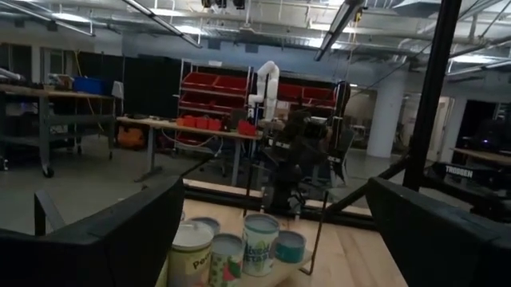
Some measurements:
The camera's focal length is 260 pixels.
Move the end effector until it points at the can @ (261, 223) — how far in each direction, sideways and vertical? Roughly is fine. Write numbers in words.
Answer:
Left zero centimetres / down twenty-three centimetres.
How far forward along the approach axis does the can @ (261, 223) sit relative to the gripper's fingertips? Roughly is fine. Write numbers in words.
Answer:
Twenty-nine centimetres.
